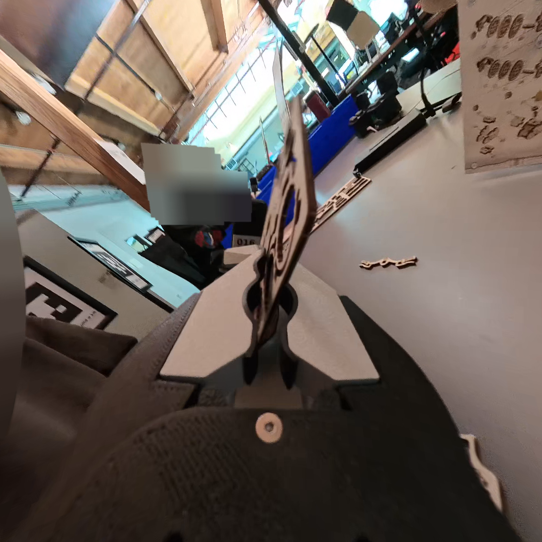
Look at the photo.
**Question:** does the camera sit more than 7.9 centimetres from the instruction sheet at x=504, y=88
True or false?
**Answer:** true

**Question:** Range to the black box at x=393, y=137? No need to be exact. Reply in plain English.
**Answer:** Depth: 41 centimetres.

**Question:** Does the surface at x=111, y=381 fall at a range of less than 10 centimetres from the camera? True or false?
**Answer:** true

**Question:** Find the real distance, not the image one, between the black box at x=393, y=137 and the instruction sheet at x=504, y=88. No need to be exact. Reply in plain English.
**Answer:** My estimate is 27 centimetres.

